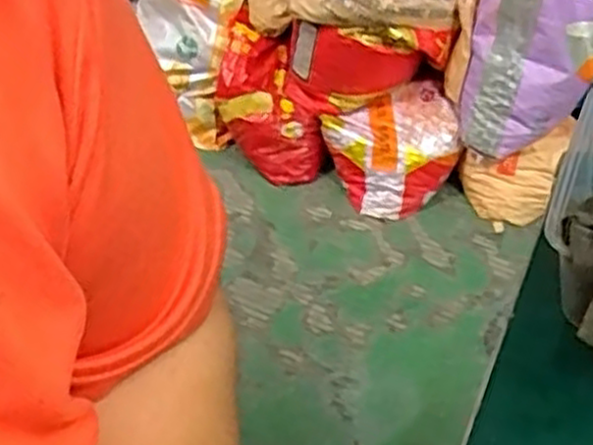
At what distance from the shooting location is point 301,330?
1.386 metres

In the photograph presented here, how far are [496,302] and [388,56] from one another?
0.603 m

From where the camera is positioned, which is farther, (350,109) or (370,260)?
(350,109)

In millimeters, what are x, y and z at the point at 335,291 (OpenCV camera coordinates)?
(75, 132, 1477)

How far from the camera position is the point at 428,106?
175.1 centimetres

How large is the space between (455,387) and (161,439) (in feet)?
3.235

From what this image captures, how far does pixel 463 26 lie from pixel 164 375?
1528 millimetres

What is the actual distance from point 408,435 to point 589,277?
88.9 cm

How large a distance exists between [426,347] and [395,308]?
13.0cm

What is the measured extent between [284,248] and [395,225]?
0.244 metres

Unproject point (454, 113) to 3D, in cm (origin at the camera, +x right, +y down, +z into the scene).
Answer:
(35.6, -24.6, 172.1)

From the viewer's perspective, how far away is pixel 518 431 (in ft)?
1.057

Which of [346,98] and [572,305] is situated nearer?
[572,305]

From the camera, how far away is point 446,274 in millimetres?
1517

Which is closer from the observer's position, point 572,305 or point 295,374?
point 572,305

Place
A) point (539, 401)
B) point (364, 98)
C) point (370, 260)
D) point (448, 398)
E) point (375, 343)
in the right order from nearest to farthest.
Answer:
point (539, 401), point (448, 398), point (375, 343), point (370, 260), point (364, 98)

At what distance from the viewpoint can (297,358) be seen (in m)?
1.328

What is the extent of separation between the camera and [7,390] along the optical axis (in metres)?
0.198

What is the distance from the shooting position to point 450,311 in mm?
1418

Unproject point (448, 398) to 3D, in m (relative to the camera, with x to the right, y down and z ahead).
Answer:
(0.241, 0.279, 1.198)

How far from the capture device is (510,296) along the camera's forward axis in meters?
1.411

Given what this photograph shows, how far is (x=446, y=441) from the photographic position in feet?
3.790

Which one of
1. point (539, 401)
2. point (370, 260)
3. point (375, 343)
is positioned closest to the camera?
point (539, 401)
